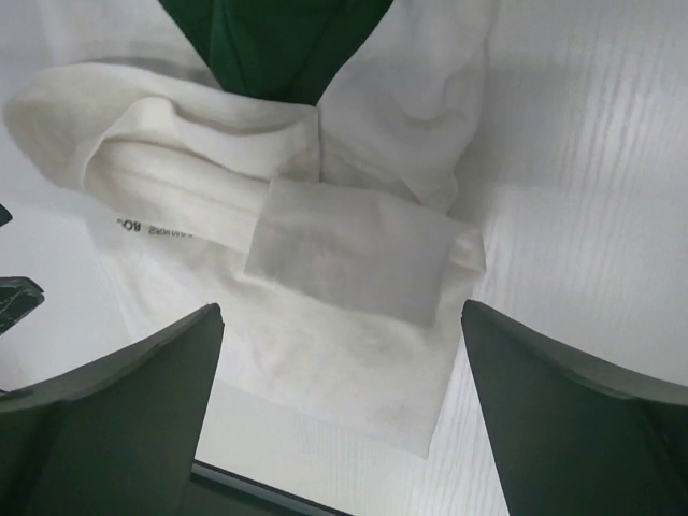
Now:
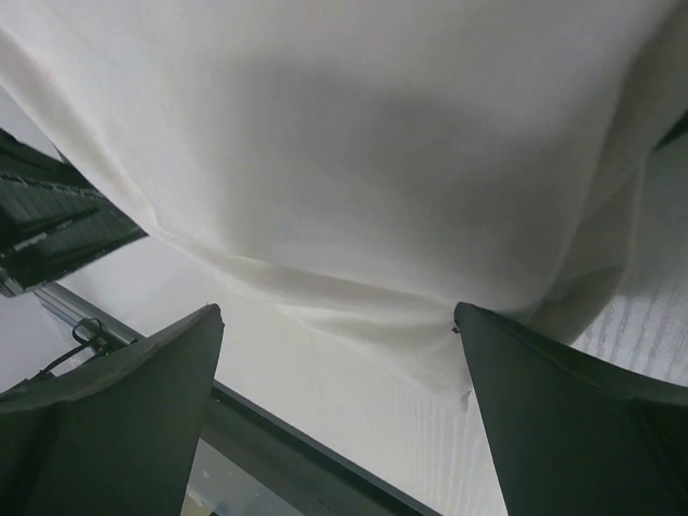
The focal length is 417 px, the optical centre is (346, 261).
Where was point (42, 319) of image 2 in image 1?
out of view
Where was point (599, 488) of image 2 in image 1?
on the gripper
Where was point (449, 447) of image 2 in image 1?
[420, 466]
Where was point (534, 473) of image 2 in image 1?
on the gripper
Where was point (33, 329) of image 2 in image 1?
out of view
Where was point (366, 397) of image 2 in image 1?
[351, 437]
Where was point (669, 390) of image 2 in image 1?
on the gripper
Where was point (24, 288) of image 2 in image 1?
moved
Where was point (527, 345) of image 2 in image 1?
on the gripper
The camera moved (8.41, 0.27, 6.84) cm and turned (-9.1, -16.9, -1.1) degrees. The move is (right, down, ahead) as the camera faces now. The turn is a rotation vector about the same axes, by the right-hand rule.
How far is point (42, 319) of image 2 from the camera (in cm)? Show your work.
In image 1: out of view, so can't triangulate
Depth: about 75.0 cm
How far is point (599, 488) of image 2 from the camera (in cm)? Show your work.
In image 1: it moves with the camera, so can't triangulate
Depth: about 7.0 cm
